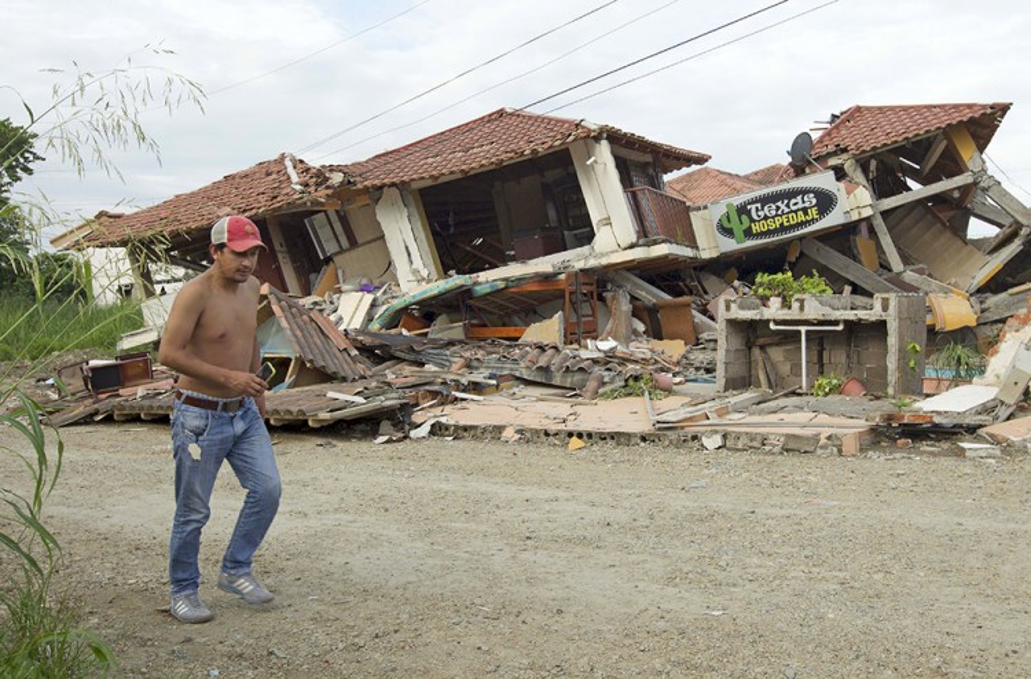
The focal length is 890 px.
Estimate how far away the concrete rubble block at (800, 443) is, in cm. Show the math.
Opposite edges: (782, 442), (819, 443)
True span ~ 35.7 cm
Apparent span = sqrt((819 - 782)**2 + (443 - 442)**2) = 37 px
Depth = focal length * true span / apparent span = 890 * 35.7 / 37 = 858.7 cm
